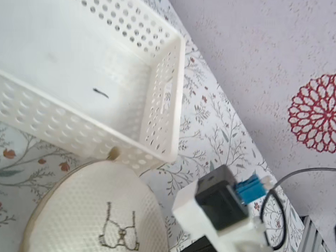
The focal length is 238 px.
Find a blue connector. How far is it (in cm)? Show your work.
Pixel: (250, 190)
Edges: (238, 196), (262, 183)
Apparent size = √((262 − 238)² + (196 − 183)²) = 27 px
Actual size ≈ 1.9 cm
Distance = focal length × actual size / apparent size = 238 × 1.9 / 27 = 16.7 cm
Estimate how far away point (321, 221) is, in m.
0.64
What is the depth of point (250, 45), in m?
0.59
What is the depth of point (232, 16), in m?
0.59
